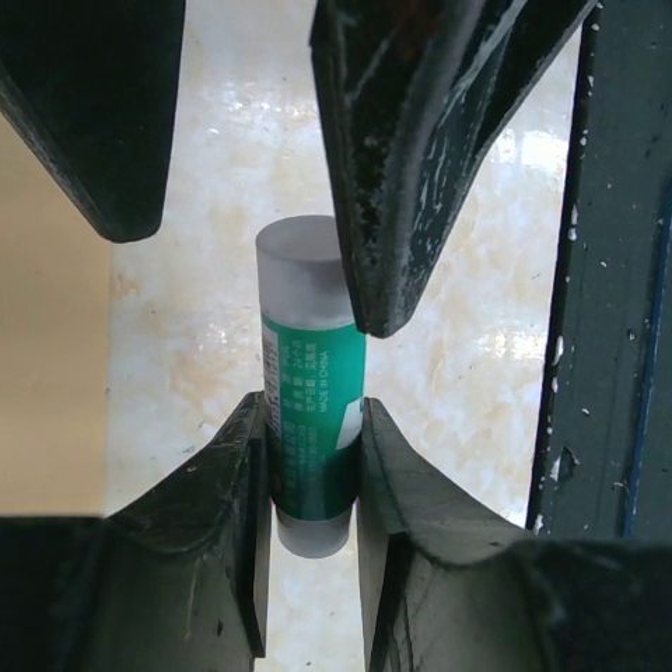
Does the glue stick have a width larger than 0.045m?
Nope.

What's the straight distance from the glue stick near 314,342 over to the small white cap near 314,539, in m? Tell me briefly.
Somewhere around 0.050m.

